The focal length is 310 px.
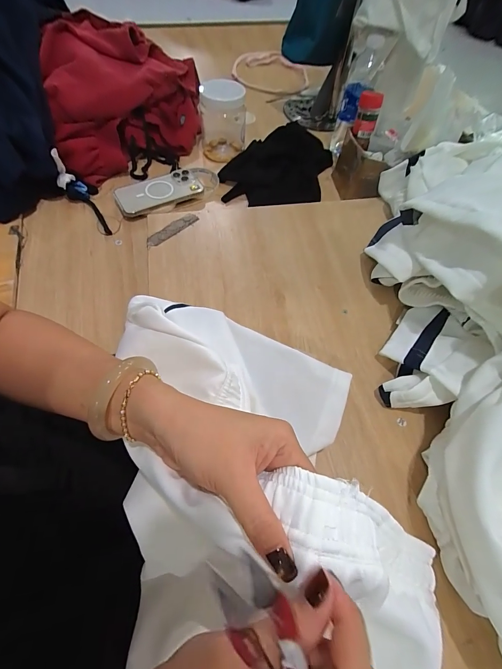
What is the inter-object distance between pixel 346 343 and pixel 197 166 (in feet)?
1.69

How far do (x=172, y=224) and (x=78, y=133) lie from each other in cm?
27.6

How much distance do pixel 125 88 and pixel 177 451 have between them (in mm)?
701

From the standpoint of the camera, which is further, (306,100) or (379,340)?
(306,100)

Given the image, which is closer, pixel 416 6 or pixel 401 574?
pixel 401 574

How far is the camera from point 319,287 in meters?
0.48

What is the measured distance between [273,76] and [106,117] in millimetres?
649

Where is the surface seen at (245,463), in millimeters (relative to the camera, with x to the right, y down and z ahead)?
(-3, 77, 184)

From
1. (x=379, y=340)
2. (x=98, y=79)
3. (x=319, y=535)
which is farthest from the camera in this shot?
(x=98, y=79)

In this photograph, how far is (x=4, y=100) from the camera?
50.8 centimetres

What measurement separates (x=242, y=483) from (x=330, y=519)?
0.06 meters

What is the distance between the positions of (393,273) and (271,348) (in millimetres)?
198

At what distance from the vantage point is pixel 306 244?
1.688ft

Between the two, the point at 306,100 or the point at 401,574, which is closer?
the point at 401,574

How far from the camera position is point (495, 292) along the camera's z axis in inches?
12.87

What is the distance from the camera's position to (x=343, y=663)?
127 millimetres

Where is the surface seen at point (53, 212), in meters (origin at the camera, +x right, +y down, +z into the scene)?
(-0.374, -0.232, 0.588)

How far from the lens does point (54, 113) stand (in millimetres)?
561

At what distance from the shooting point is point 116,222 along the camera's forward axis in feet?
1.92

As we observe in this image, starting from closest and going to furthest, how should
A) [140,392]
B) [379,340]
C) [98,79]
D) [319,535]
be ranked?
[319,535], [140,392], [379,340], [98,79]

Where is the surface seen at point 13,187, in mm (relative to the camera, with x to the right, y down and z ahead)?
(-385, -239, 505)

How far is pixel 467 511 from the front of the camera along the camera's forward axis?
0.869 feet

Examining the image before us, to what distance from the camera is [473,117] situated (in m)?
0.60
